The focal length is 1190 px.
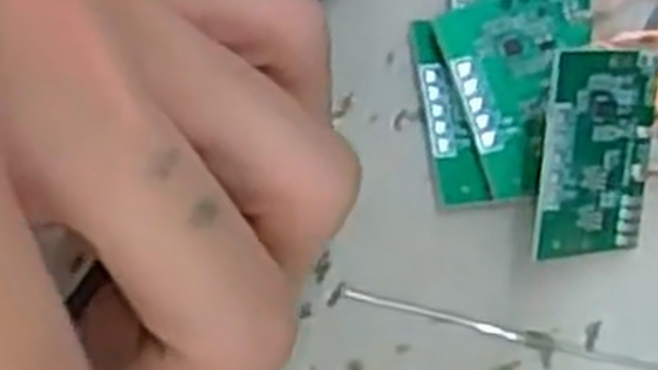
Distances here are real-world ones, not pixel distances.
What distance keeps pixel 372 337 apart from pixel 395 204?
23mm

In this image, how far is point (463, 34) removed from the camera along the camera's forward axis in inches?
8.18

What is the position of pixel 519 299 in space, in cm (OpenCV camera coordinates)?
(3.2, 1.9, 20.5)

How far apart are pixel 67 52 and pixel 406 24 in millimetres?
83

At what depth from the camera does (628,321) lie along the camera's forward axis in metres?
0.207

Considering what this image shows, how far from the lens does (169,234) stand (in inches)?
5.87

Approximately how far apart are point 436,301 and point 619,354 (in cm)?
3.2

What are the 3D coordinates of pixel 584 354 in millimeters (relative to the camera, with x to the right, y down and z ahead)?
(43, 28, 205)

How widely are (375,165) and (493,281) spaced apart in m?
0.028

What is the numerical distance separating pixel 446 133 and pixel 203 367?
73 millimetres

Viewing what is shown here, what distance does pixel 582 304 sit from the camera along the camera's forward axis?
0.207 meters

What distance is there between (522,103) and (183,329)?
0.082 meters

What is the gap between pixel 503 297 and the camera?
205 millimetres

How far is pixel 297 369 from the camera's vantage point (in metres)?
0.201

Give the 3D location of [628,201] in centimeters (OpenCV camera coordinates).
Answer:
(5.0, 0.3, 20.4)

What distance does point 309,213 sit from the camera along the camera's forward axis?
0.165 metres

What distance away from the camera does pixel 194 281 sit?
0.150m

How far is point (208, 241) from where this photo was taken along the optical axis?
0.151m
